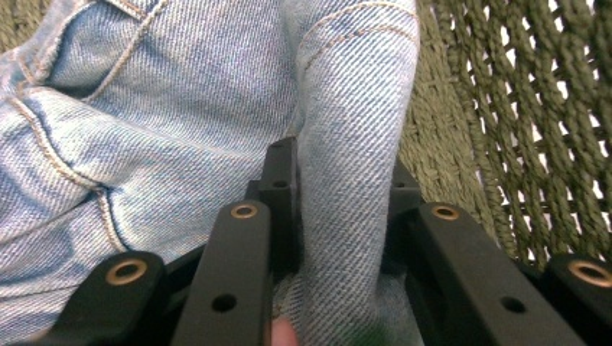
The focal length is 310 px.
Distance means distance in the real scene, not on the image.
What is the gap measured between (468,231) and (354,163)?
0.03 meters

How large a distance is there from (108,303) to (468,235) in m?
0.07

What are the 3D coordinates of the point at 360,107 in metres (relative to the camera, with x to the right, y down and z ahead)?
(0.013, -0.016, 0.076)

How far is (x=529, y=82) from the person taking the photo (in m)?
0.12

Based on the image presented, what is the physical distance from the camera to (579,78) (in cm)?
10.5

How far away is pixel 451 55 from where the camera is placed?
6.63 inches

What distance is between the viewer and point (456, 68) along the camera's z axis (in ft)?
0.55

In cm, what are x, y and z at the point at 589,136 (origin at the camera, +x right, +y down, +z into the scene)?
(9.7, -1.3, 10.6)

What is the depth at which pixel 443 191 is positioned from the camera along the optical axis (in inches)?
6.26

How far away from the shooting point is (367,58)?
7.7cm

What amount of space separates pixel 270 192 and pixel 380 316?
0.131 feet

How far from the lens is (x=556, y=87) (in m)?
0.11

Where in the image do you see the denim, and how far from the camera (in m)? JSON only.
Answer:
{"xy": [350, 108], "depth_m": 0.076}

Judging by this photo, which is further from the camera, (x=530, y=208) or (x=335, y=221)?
(x=530, y=208)

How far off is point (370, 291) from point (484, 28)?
135mm

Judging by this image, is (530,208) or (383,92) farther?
(530,208)

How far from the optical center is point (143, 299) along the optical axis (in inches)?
2.05

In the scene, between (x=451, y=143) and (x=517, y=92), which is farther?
(x=451, y=143)
